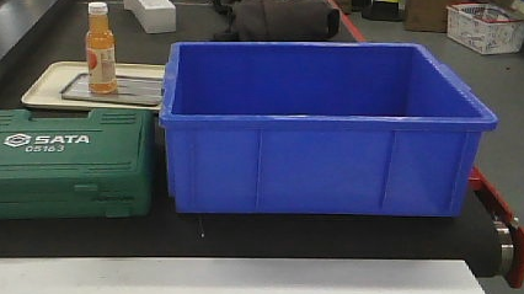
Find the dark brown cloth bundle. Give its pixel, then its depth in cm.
(273, 16), 157.3 cm
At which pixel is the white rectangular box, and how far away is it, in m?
(155, 14), 1.766 m
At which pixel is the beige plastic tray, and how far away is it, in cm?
(48, 91), 138.0 cm
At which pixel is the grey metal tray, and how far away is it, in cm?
(146, 91), 138.4 cm
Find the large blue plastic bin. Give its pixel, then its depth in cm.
(266, 129), 86.4 cm
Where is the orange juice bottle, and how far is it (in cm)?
(100, 49), 132.2 cm
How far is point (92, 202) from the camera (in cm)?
91.9
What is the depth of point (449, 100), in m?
0.974
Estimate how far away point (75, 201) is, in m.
0.917
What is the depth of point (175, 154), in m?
0.902
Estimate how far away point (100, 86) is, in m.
1.356
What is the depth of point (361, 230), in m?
0.931
